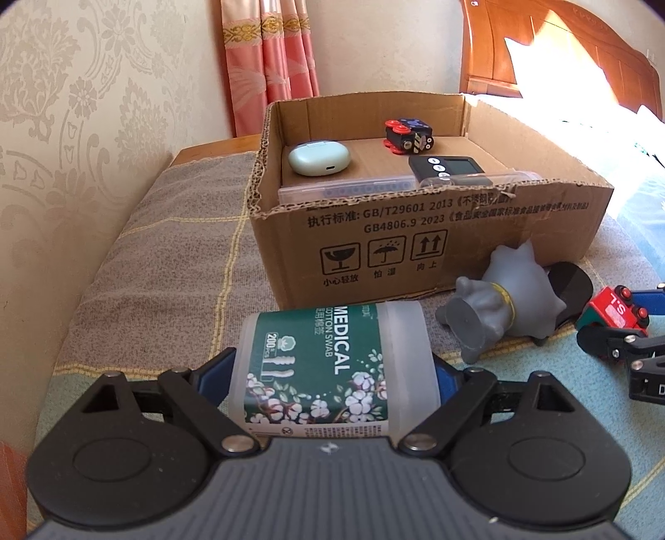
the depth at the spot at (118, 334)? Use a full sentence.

The spot at (118, 334) lies at roughly 18 cm from the camera.

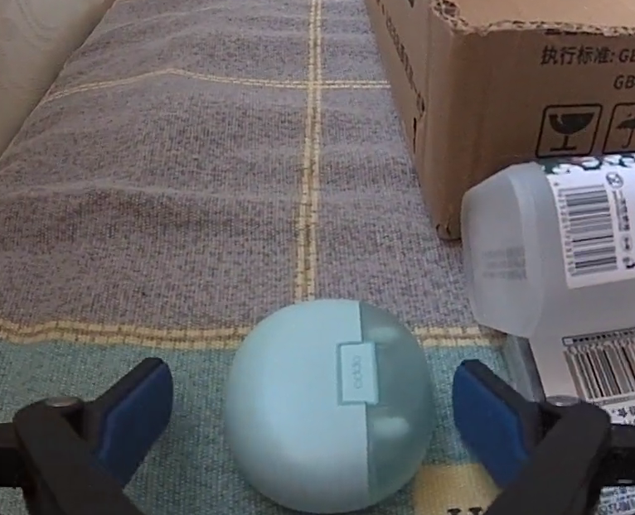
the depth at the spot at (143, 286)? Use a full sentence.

The spot at (143, 286) lies at roughly 20 cm from the camera.

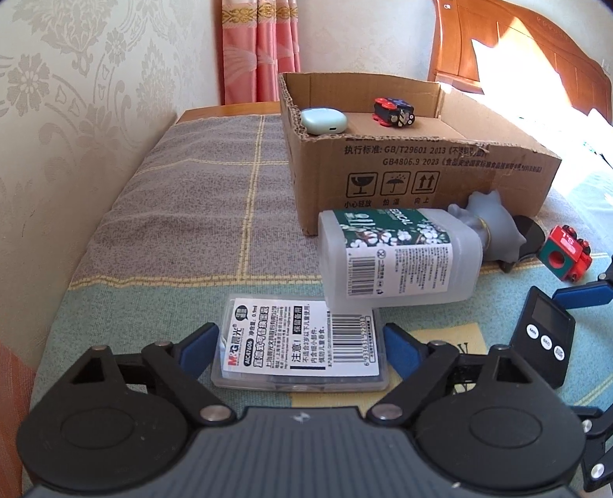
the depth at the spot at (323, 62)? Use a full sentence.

The spot at (323, 62) lies at roughly 121 cm from the camera.

